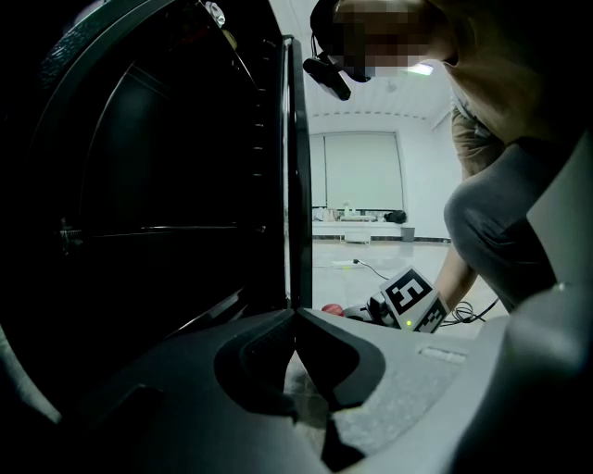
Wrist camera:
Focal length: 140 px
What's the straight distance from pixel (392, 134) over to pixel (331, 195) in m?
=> 2.43 m
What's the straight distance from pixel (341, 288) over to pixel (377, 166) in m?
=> 3.62 m
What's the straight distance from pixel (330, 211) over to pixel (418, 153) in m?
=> 2.83 m
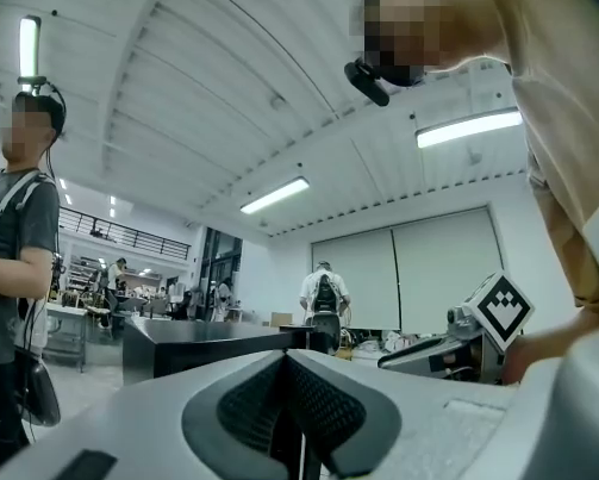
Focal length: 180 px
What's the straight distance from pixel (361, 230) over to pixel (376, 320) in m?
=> 1.83 m
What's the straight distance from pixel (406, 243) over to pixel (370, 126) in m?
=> 2.36 m
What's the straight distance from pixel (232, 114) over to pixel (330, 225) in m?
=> 2.91 m
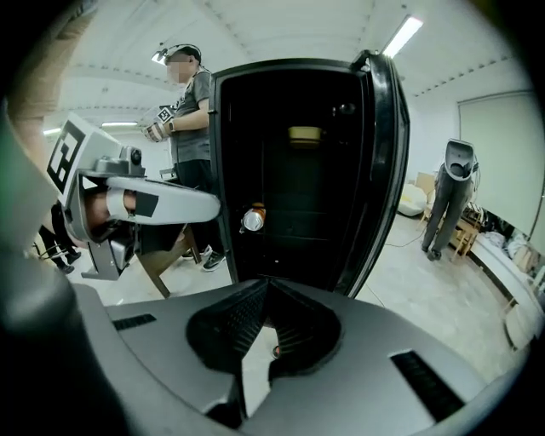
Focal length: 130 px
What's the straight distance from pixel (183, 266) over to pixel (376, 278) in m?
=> 1.69 m
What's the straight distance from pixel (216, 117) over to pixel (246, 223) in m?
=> 0.31 m
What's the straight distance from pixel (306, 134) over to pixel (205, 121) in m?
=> 0.63 m
